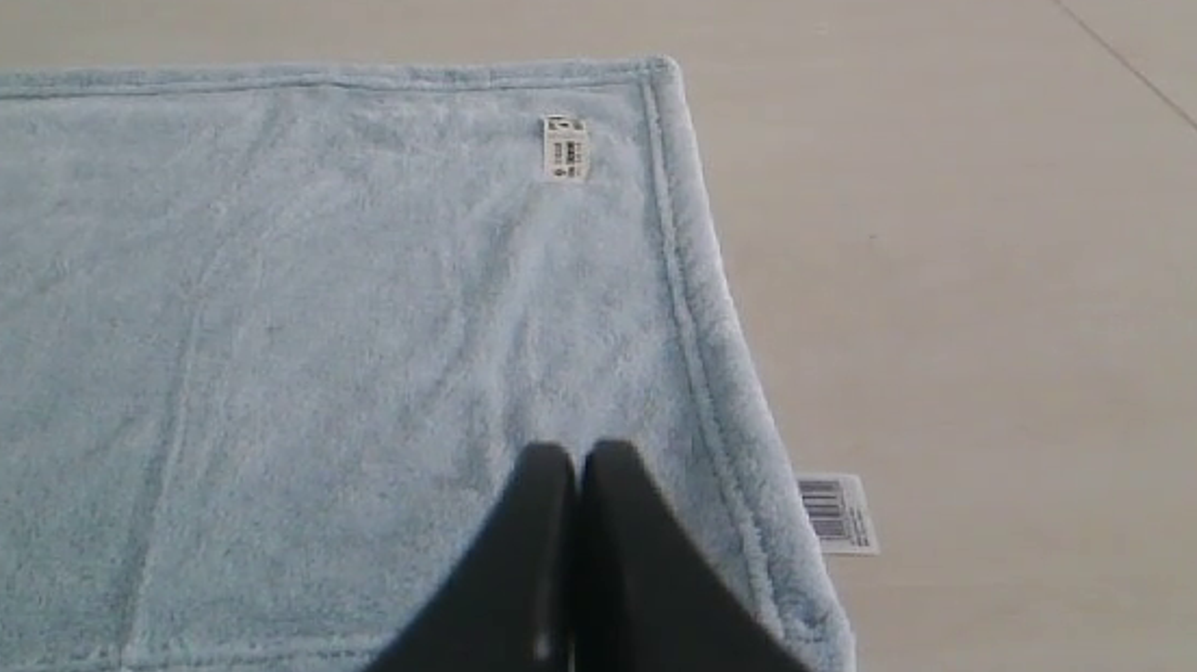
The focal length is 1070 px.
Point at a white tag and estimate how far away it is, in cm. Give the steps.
Position in the image: (835, 501)
Edges: (827, 476), (849, 554)
Apparent span = √((849 − 827)² + (554 − 476)²) = 81 px
Actual span ≈ 2.6 cm
Distance from the camera = focal length × actual span ÷ apparent span = 1070 × 2.6 ÷ 81 = 34.3 cm
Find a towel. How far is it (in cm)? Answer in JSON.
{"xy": [241, 328], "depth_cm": 38.6}
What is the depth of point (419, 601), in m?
0.295
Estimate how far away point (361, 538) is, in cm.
31.1
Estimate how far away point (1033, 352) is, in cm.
39.0
